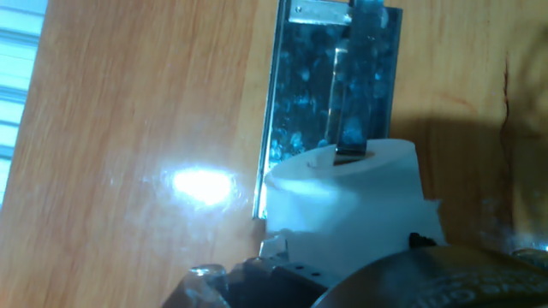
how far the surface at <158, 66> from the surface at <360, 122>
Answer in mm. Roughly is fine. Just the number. 175
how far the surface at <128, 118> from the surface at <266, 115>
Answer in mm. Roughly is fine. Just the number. 109
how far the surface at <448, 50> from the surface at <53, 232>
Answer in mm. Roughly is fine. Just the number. 348
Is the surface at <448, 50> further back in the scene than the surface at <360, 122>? Yes.
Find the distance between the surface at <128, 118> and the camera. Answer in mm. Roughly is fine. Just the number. 307
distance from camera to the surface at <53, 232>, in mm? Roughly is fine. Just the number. 297
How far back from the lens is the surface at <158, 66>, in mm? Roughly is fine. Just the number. 311
